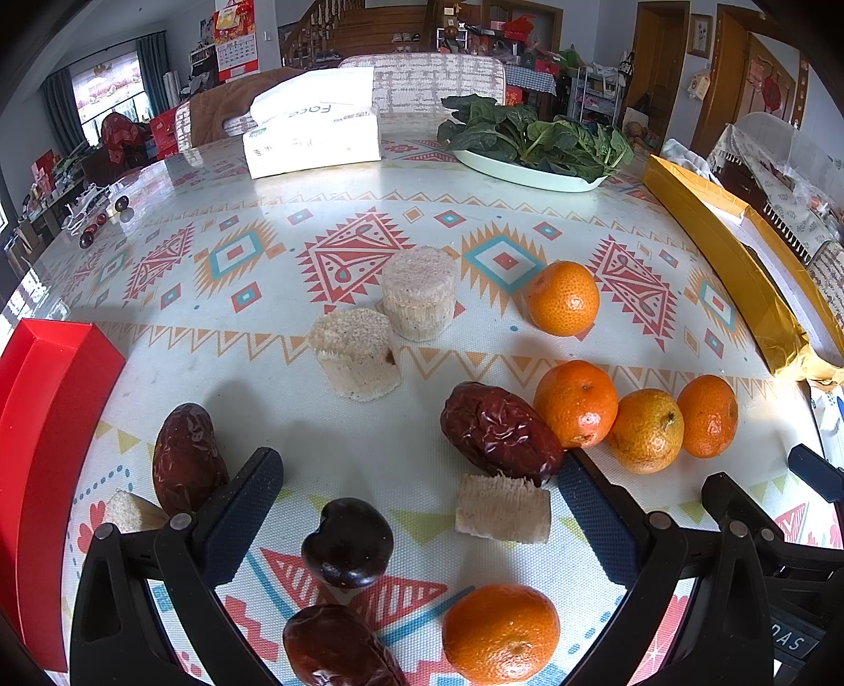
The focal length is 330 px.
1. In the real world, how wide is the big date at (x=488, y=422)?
1.0 inches or so.
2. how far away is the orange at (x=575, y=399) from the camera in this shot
Maybe 3.9 inches.
